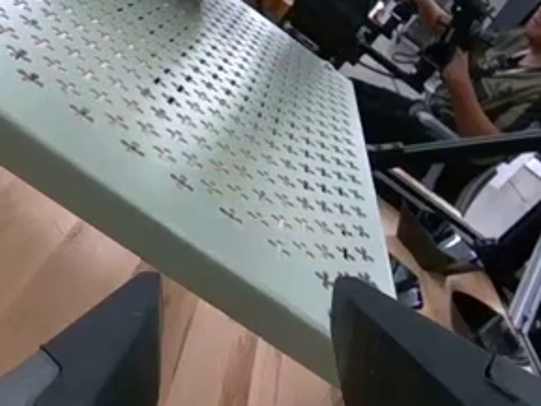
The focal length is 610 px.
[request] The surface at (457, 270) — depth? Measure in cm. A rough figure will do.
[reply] 83
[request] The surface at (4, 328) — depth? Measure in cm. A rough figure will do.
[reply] 27
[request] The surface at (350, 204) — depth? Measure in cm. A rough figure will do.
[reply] 24
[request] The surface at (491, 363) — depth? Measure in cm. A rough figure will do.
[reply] 8
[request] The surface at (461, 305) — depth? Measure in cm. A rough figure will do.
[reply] 69
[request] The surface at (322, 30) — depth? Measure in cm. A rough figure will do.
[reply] 71
